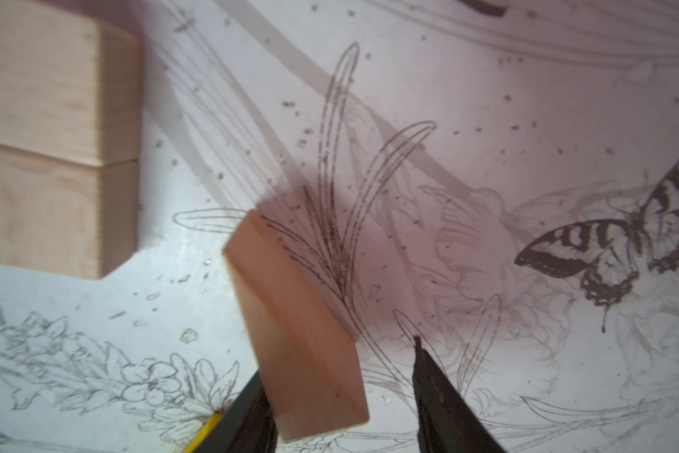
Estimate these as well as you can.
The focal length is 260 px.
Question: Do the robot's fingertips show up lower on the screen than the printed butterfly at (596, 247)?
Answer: Yes

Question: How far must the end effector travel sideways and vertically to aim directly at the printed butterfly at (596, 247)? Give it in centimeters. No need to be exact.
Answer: Right: 10 cm and up: 3 cm

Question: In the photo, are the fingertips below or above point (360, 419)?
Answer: Above

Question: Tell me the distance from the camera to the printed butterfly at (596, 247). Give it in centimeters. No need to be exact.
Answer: About 10 cm

